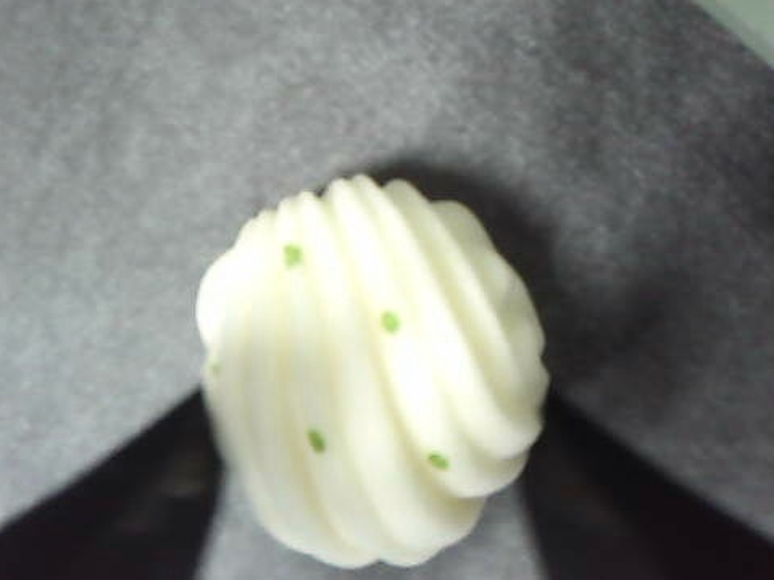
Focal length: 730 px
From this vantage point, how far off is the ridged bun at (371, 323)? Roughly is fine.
Depth: 9 centimetres.
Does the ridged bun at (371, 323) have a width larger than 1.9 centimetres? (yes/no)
Yes
